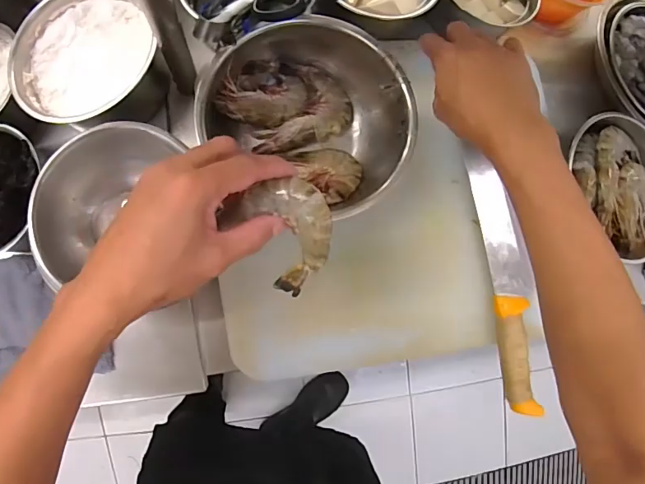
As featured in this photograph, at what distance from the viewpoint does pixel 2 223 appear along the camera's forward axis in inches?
16.23

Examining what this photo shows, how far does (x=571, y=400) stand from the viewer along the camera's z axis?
1.012 feet

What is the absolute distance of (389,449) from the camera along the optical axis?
1.353m

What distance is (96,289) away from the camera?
27.3 centimetres

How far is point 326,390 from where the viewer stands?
4.242 feet

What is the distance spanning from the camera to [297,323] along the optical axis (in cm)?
50.7

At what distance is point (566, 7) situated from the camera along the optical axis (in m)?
0.583

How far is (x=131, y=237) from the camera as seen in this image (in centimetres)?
27.6

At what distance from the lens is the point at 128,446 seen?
4.156 ft
